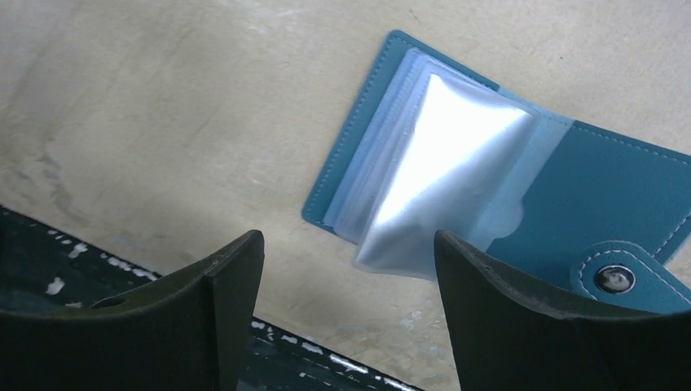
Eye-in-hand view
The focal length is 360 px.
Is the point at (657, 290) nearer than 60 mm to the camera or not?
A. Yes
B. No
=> B
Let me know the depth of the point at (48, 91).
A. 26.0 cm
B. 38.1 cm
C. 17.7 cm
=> C
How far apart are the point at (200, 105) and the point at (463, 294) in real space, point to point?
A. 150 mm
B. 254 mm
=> A
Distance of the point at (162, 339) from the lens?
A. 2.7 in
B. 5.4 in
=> A
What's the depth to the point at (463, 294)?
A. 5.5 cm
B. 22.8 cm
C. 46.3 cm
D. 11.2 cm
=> D
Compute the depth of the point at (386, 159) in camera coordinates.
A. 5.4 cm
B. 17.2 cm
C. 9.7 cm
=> B
